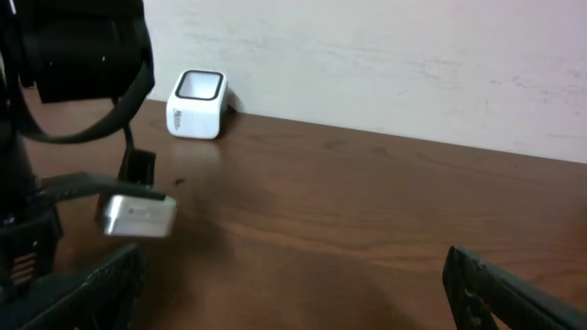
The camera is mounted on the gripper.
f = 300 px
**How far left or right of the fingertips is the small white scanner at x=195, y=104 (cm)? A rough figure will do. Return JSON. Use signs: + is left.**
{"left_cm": 16}

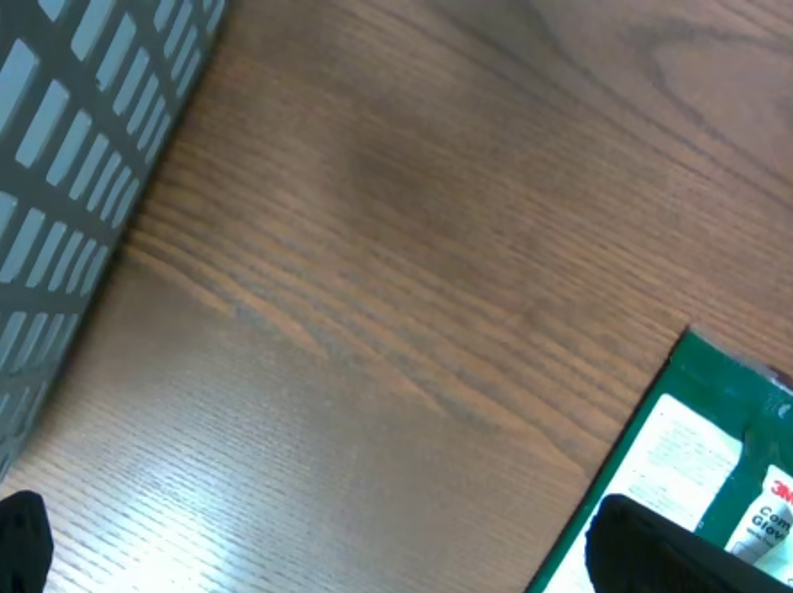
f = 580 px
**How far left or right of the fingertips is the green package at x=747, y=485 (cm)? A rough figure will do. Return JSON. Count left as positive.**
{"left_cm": -24}

